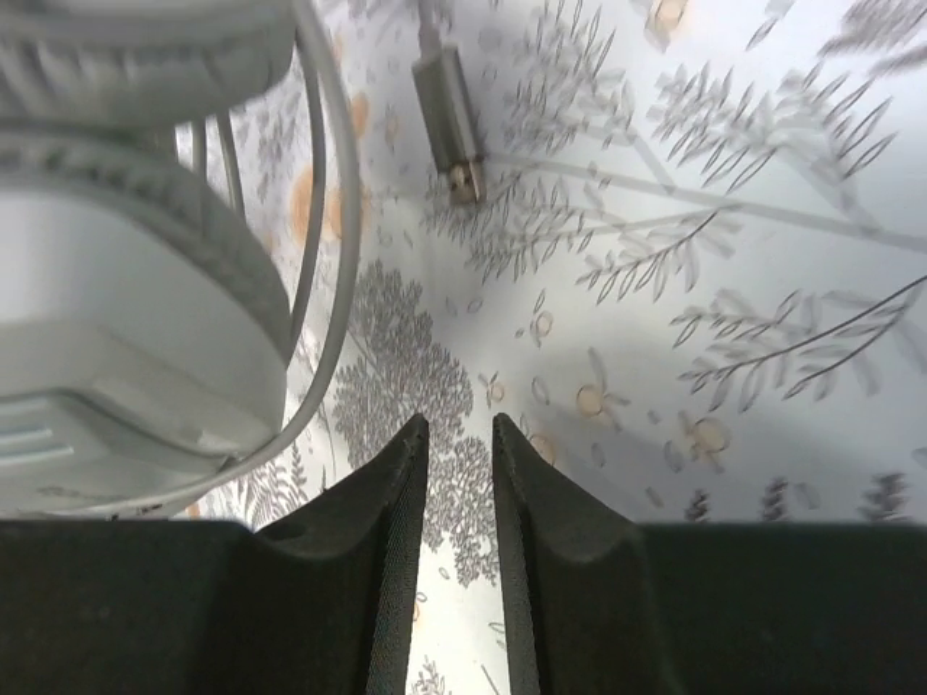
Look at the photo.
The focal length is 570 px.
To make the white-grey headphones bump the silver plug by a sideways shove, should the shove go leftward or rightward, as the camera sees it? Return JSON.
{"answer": "rightward"}

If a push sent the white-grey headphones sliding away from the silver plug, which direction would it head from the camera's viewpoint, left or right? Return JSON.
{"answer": "left"}

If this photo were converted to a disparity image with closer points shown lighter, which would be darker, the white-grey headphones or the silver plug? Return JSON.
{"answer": "the silver plug"}

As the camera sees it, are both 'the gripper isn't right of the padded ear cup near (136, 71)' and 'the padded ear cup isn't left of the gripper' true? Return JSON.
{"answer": "no"}

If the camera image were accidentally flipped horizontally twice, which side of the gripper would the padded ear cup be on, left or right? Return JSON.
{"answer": "left"}

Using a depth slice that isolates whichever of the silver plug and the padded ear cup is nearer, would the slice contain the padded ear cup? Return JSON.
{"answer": "yes"}

